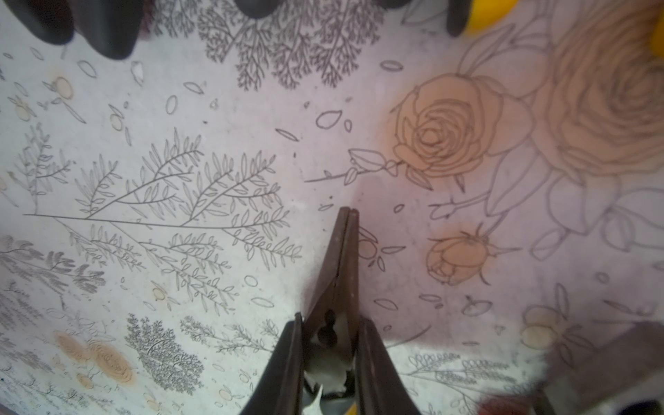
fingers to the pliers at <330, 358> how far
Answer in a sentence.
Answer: The Euclidean distance from the gripper fingertips to the pliers at <330, 358> is 0.9 cm.
